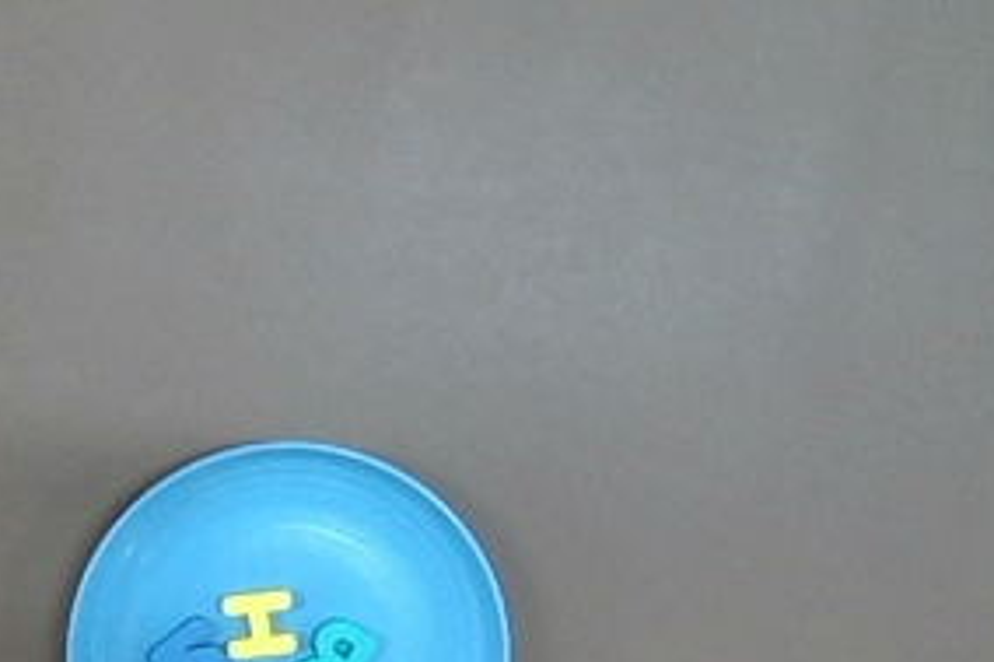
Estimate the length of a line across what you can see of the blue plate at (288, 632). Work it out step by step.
Actual span ≈ 19.6 cm
Opposite edges: (68, 656), (509, 656)
Span in pixels = 509 − 68 = 441 px
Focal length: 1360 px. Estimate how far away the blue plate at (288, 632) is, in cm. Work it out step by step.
Distance from the camera = focal length × actual span / span in pixels = 1360 × 19.6 / 441 = 60.4 cm
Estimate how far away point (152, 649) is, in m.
0.616
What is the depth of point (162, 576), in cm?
61.1
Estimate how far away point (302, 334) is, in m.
0.603
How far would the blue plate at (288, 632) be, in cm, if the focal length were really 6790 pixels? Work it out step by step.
Distance from the camera = focal length × actual span / span in pixels = 6790 × 19.6 / 441 = 301.8 cm
